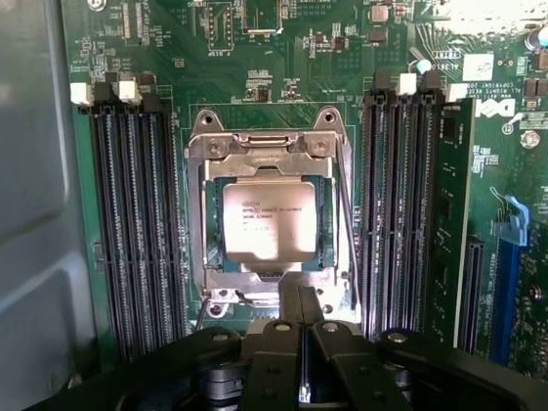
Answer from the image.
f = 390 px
Were the photo reflected across its vertical midline, where would the green motherboard at 383,83 end up, right or left?
Left.
If the arm reached for the image centre instead of the green motherboard at 383,83, which way would it be off from the green motherboard at 383,83, right or left?
Left.
